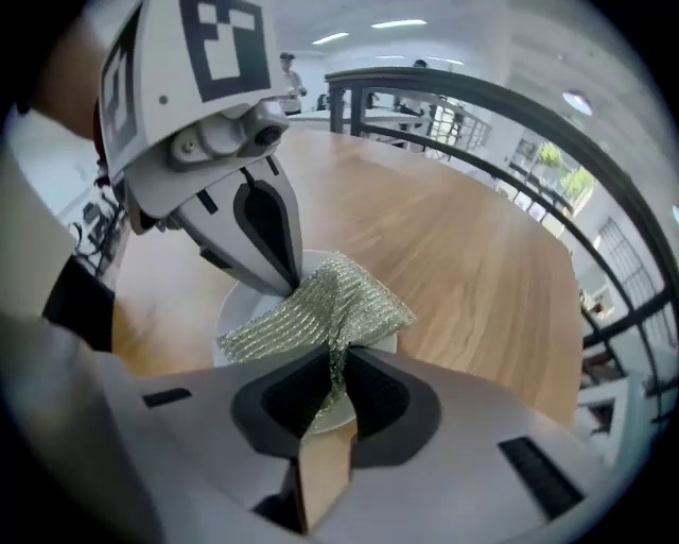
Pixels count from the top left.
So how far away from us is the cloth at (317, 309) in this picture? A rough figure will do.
0.12 m
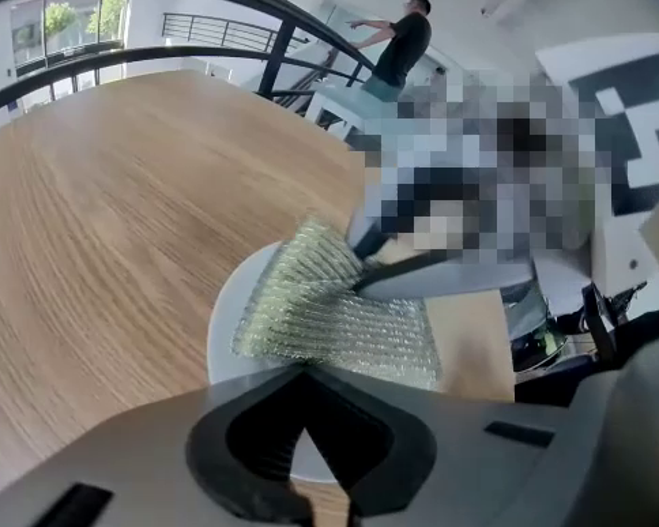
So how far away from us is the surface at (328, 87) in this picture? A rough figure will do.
0.69 m
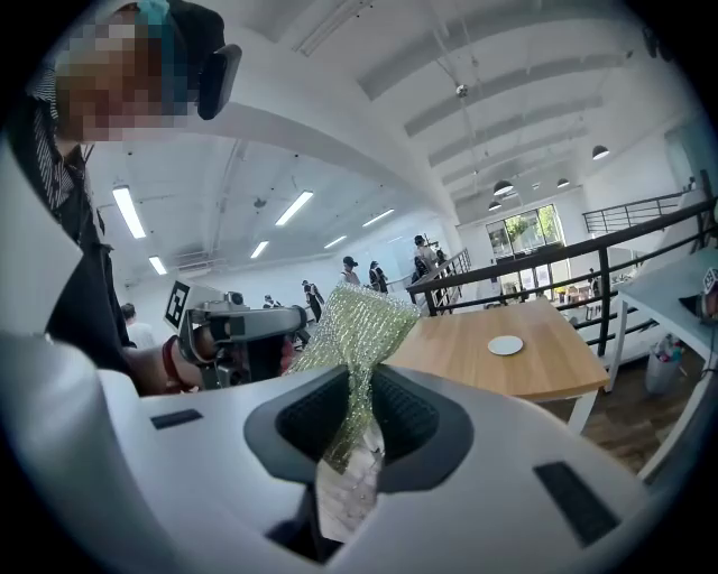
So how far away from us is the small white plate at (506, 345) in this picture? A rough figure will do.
0.56 m
